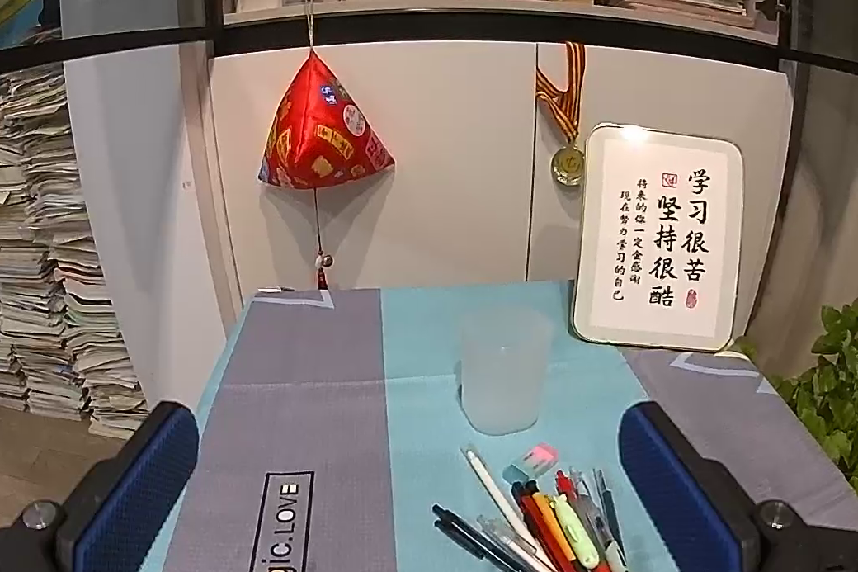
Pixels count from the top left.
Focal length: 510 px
Of the framed calligraphy sign and the frosted plastic cup, the narrower object in reality is the frosted plastic cup.
The red ornament lies, in relation to the frosted plastic cup, on the left side of it in the image.
In this picture, the red ornament is positioned, with respect to the framed calligraphy sign, to the left.
